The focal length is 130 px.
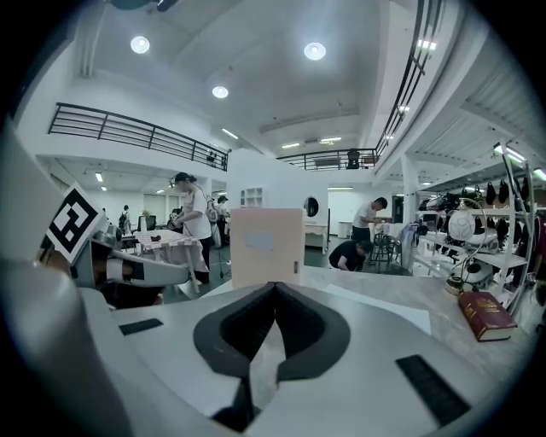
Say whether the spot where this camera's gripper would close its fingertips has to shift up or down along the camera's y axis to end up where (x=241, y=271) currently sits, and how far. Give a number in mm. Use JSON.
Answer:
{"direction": "down", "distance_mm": 117}

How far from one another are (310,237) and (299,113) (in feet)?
19.713

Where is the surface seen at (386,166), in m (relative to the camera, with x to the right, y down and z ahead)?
(3.152, -1.519, 2.860)

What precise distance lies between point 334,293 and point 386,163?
4169mm

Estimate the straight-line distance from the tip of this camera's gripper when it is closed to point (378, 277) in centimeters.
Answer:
71.3

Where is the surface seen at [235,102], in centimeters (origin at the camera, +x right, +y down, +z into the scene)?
(-177.1, -509.7, 431.6)

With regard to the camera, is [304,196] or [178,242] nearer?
[178,242]

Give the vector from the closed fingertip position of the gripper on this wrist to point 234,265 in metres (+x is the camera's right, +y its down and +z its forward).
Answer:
(-0.133, 0.099, 0.302)

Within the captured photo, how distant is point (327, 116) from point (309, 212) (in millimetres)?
5292

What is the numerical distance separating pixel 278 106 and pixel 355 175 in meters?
4.590

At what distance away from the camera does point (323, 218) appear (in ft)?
11.338

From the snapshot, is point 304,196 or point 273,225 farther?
point 304,196

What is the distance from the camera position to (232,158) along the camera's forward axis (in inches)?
189.98

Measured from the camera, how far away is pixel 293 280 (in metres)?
0.338

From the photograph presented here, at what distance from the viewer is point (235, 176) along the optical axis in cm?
471.1

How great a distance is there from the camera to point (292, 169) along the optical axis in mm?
3812

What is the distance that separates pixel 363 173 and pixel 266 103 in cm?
511.2

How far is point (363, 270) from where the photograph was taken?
83.39 inches

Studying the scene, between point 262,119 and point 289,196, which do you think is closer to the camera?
point 289,196

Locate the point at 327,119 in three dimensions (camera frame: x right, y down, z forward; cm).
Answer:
(254.8, -500.7, 517.5)

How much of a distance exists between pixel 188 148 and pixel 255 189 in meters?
2.827

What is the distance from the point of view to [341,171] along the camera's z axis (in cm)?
455.2

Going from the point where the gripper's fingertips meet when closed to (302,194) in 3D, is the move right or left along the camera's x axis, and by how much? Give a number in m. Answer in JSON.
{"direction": "right", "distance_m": 0.798}

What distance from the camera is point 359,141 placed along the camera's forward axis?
6046 millimetres

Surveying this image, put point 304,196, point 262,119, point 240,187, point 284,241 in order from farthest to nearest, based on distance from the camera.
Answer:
point 262,119 > point 240,187 > point 304,196 > point 284,241

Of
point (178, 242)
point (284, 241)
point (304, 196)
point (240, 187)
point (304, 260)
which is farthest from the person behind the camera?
point (240, 187)

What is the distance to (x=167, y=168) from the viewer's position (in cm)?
305.8
